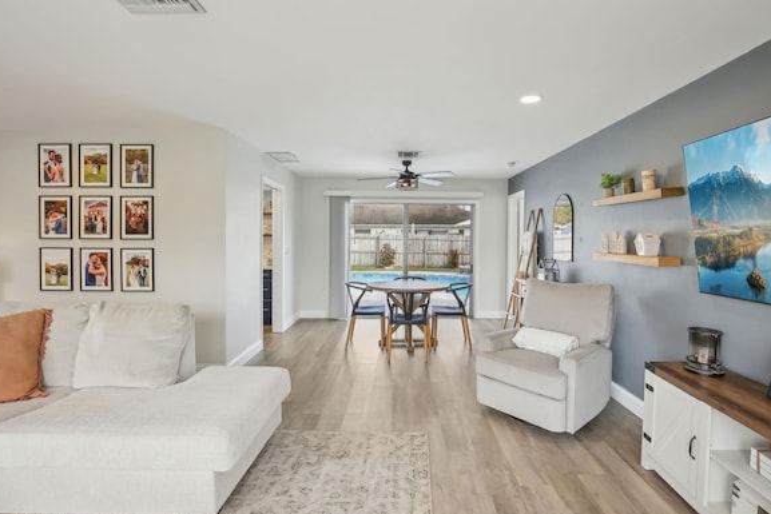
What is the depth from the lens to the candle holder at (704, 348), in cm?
225.6
